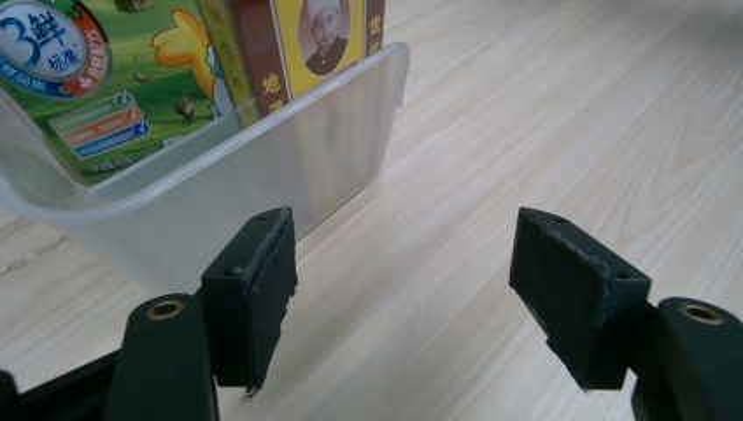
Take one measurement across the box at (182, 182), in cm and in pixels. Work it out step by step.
Actual size ≈ 13.8 cm
Opposite edges: (8, 206), (383, 155)
Apparent size = √((383 − 8)² + (206 − 155)²) = 378 px
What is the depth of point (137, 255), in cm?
11.0
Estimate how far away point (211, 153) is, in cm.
10.2
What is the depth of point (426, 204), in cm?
20.9
